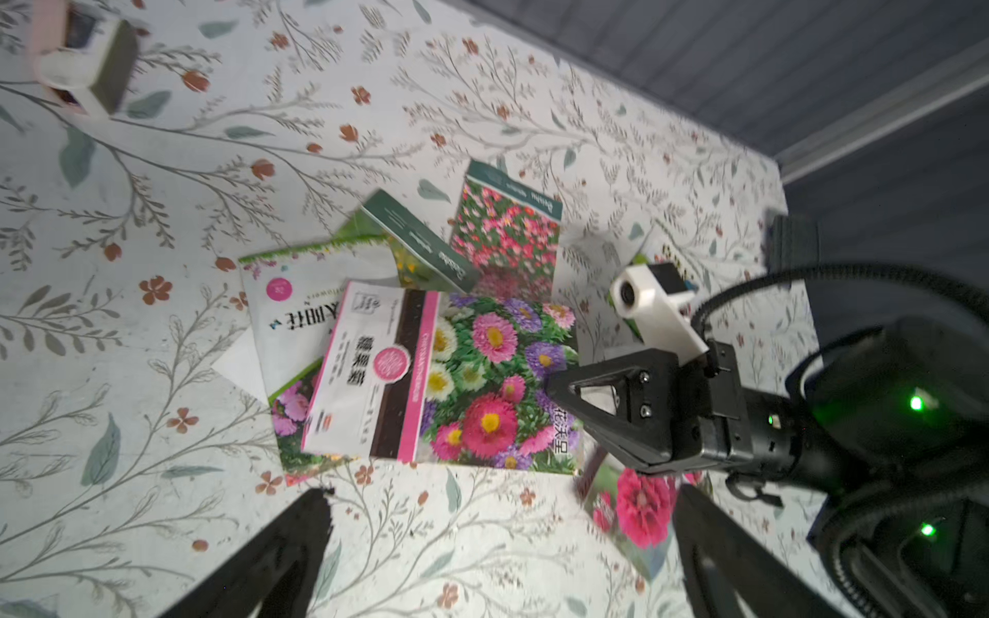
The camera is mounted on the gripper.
> After rotating the picture half a turn, is the white packet at (300, 315) on the right or left of the aster packet at (454, 384)?
(A) left
(B) right
B
> To check whether a tray fits between them, you run a ruler from the aster packet at (454, 384) toward the white packet at (300, 315). Which way in the picture does it point, left or right?
(A) right
(B) left
B
